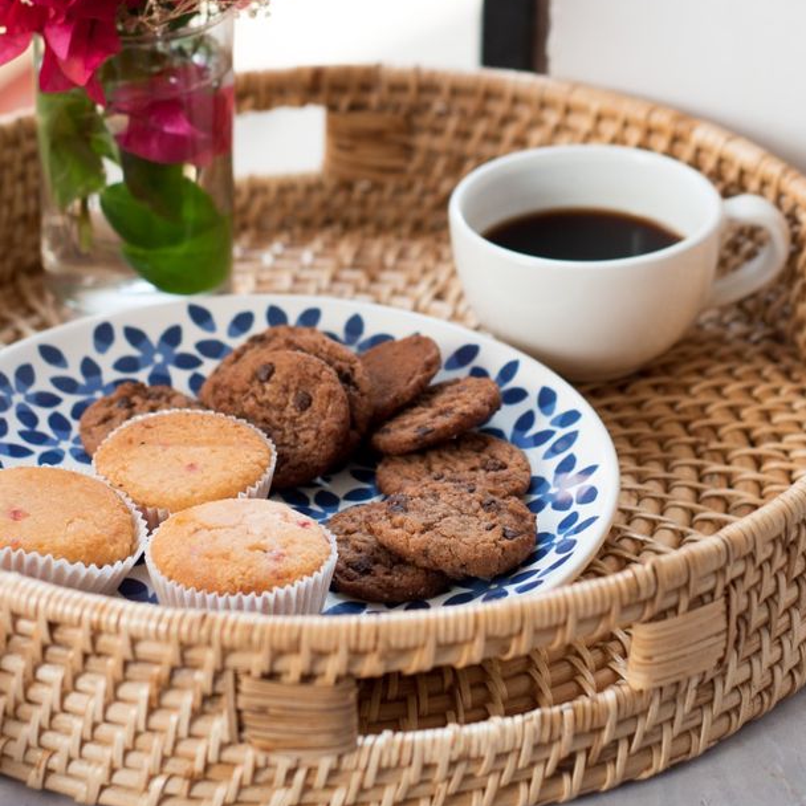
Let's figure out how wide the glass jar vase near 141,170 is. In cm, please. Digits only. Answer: 7.3
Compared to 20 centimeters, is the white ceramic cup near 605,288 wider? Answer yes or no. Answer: no
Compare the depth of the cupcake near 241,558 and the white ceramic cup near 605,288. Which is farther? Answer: white ceramic cup
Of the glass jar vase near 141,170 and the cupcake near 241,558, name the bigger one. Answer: glass jar vase
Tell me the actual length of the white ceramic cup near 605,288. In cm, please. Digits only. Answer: 11.8
